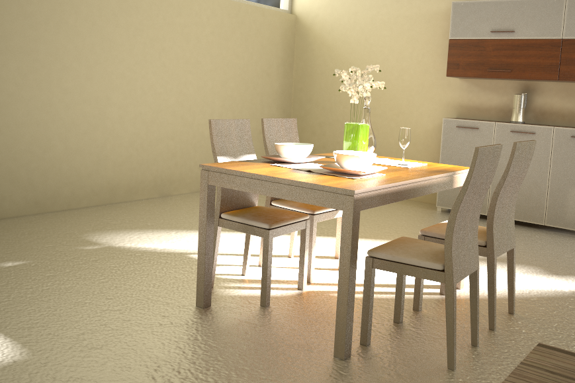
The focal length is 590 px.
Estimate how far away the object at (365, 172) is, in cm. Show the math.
Edges: (321, 166), (384, 169)
True size ≈ 33.9 cm
Size in pixels = √((384 - 321)² + (169 - 166)²) = 63 px
Depth = focal length × true size / size in pixels = 590 × 33.9 / 63 = 317.5 cm
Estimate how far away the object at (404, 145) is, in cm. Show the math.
Edges: (404, 127), (404, 165)
True size ≈ 24.0 cm
Size in pixels = 165 - 127 = 38 px
Depth = focal length × true size / size in pixels = 590 × 24.0 / 38 = 372.6 cm
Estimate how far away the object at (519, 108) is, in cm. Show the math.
Edges: (521, 93), (517, 122)
True size ≈ 30.5 cm
Size in pixels = √((521 - 517)² + (122 - 93)²) = 29 px
Depth = focal length × true size / size in pixels = 590 × 30.5 / 29 = 620.5 cm
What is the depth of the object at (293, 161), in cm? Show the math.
Edges: (264, 158), (325, 156)
True size ≈ 36.3 cm
Size in pixels = √((325 - 264)² + (158 - 156)²) = 61 px
Depth = focal length × true size / size in pixels = 590 × 36.3 / 61 = 351.1 cm
